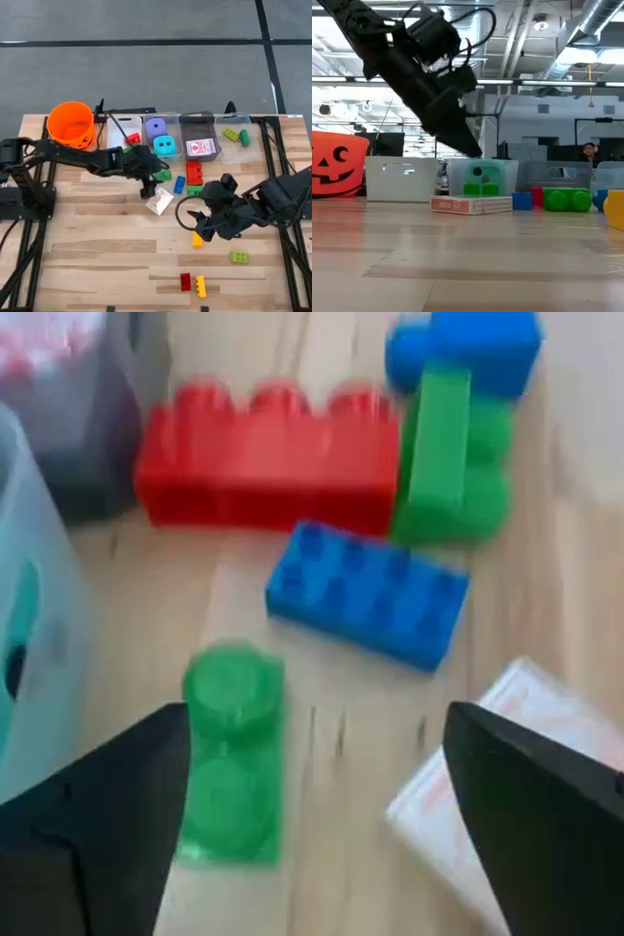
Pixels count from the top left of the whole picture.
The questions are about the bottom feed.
How much left-right adjustment before the fingers are lined up with the blue brick at (368, 588)? Right: 2 cm.
Is it a move to the right to line the TCP up with the small green brick at (229, 752)? (Y/N) N.
For a straight-on approach to the red brick at (271, 454), what lateral and vertical repositioning does the gripper need first? Left: 1 cm / up: 5 cm.
Forward gap along the tool axis between gripper tips and the red brick at (271, 454)? 12 cm.
